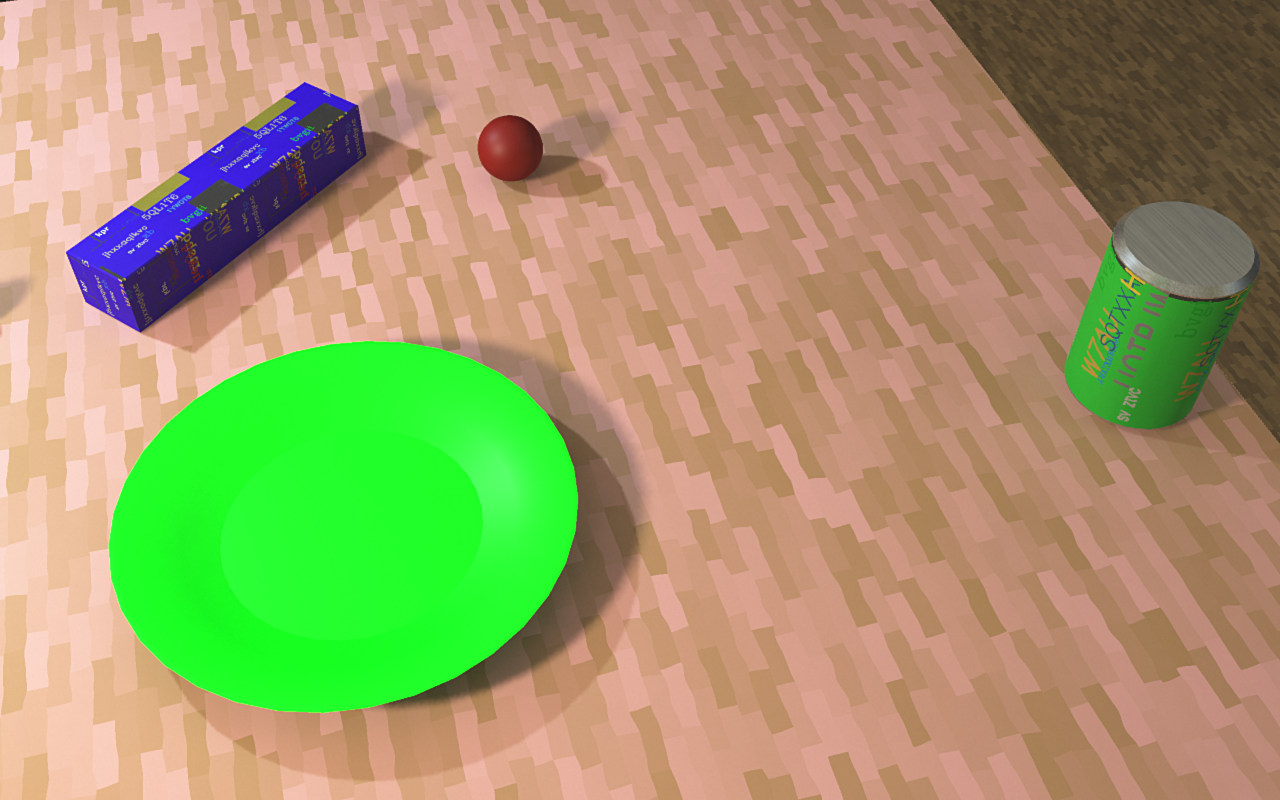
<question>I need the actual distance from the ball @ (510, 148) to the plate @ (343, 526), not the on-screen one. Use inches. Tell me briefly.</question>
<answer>It comes to 11.3 in.</answer>
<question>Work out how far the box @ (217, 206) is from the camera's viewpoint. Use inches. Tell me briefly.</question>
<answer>Its depth is about 31.8 in.</answer>
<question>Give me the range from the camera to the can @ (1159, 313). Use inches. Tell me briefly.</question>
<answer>Somewhere near 27.2 in.</answer>
